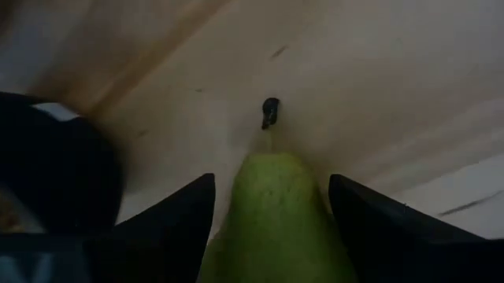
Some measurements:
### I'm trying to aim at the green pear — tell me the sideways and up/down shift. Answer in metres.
0.002 m to the left / 0.007 m down

